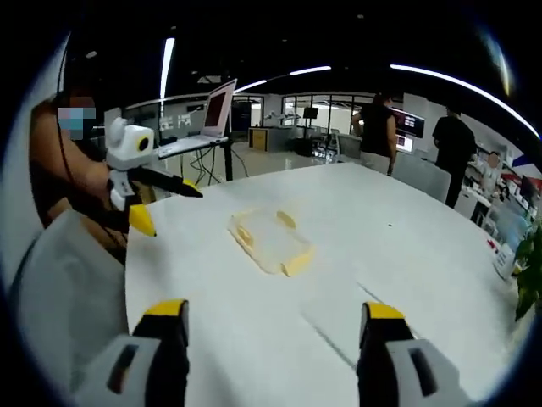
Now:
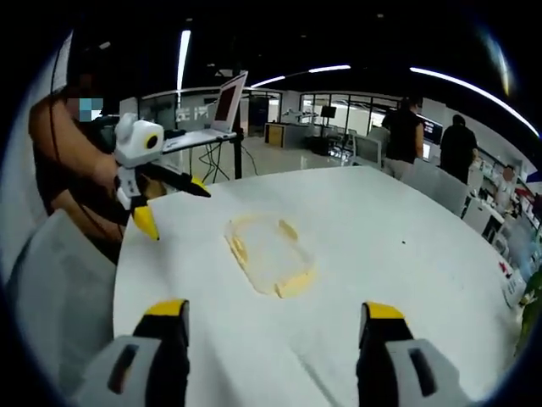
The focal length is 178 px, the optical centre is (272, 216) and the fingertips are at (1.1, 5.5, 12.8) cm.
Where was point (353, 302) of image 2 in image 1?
[350, 278]
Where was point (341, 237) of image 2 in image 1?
[334, 225]
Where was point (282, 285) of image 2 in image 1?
[287, 265]
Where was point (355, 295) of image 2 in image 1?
[351, 273]
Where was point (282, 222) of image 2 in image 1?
[280, 213]
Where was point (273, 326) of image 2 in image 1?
[283, 300]
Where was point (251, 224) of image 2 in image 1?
[253, 216]
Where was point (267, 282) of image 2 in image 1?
[273, 264]
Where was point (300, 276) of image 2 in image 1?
[302, 258]
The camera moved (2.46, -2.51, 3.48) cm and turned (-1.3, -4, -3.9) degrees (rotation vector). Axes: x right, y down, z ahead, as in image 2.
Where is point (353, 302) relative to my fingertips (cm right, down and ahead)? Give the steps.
In image 1: (350, 278)
Lens distortion: too large to triangulate
Depth by eye ≈ 22.4 cm
Right of the camera ≈ 12.1 cm
Down from the camera ≈ 12.8 cm
Offset = (right, down, depth) − fingertips = (12.1, 12.8, 22.4) − (1.1, 5.5, 12.8) = (11.0, 7.3, 9.6) cm
Would the fingertips close on that exact spot? no
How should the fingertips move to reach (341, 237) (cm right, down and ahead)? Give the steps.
In image 1: (334, 225)
Lens distortion: too large to triangulate
Depth by eye ≈ 35.4 cm
Right of the camera ≈ 14.6 cm
Down from the camera ≈ 4.5 cm
Offset = (right, down, depth) − fingertips = (14.6, 4.5, 35.4) − (1.1, 5.5, 12.8) = (13.5, -1.0, 22.6) cm
Would the fingertips close on that exact spot? no
